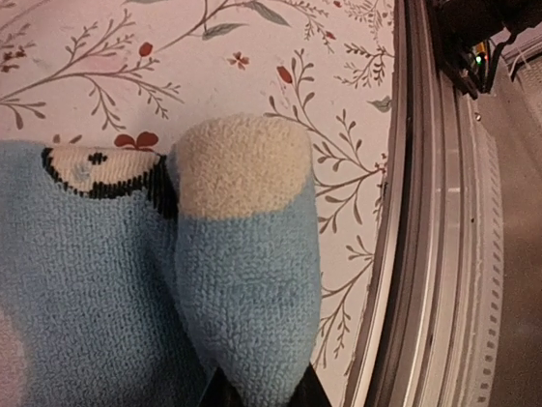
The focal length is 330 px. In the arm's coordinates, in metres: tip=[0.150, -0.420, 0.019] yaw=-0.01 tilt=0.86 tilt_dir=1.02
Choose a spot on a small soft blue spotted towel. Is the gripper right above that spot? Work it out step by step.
Small soft blue spotted towel: pixel (138, 287)
Where the gripper would land: (264, 371)
Gap right in the picture ≈ -0.038 m
Gap up in the picture ≈ 0.026 m
Picture right, in the arm's axes = (cos(yaw), sin(yaw)) = (cos(-0.01), sin(-0.01)) = (1.000, -0.010)
Picture up, in the arm's axes = (-sin(yaw), cos(yaw)) = (0.010, 1.000)
Move = gap right · picture right + gap up · picture up = -0.038 · (1.000, -0.010) + 0.026 · (0.010, 1.000) = (-0.038, 0.026) m
Goal = tip + move = (0.150, -0.420) + (-0.038, 0.026) = (0.112, -0.394) m
Distance to move = √((-0.038)² + 0.026²) = 0.046 m
Lined up (within 0.02 m)? 0.046 ≥ 0.02, so no
